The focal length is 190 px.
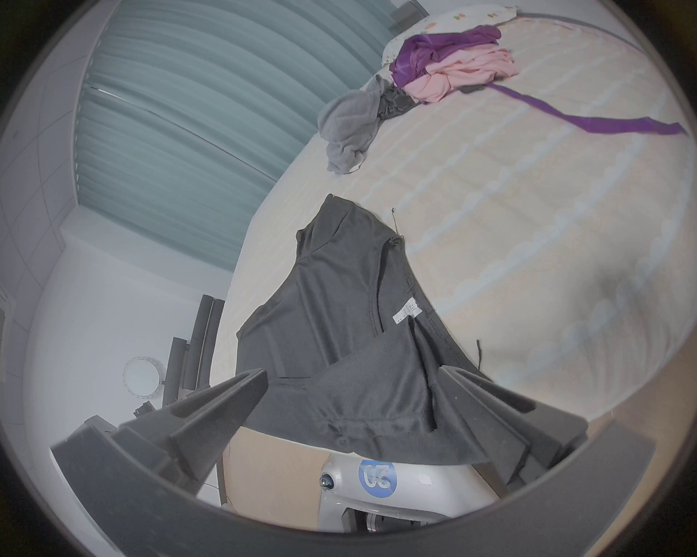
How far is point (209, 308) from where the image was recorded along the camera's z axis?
6.748 ft

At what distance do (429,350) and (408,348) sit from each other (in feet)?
0.061

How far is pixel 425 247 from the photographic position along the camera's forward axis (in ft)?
0.636

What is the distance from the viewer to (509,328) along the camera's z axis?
0.112m

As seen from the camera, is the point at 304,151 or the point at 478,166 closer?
the point at 478,166

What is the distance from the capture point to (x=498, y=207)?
0.144 meters

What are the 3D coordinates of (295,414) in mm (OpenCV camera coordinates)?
(-77, 199, 234)

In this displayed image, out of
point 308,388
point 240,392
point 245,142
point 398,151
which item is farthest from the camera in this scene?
point 245,142

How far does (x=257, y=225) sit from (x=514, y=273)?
1.256 m

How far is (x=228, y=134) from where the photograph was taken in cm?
111.6

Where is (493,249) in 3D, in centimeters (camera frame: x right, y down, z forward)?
(12.9, -2.6, 13.9)

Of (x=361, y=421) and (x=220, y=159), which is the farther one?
(x=220, y=159)

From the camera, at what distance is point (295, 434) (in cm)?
22.2

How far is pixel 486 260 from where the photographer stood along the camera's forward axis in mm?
142

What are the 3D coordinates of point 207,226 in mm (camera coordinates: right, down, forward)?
(-1614, -594, 1806)

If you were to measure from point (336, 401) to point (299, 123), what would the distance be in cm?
169.7

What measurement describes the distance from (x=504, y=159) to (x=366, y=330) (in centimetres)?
25.0

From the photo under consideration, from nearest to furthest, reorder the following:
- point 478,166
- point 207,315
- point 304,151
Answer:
point 478,166
point 304,151
point 207,315

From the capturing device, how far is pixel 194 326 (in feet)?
5.964

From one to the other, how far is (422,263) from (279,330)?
30.6 centimetres

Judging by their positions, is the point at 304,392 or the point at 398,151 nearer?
the point at 304,392

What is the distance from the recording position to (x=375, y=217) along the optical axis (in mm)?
272

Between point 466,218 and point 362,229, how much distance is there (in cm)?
14.7
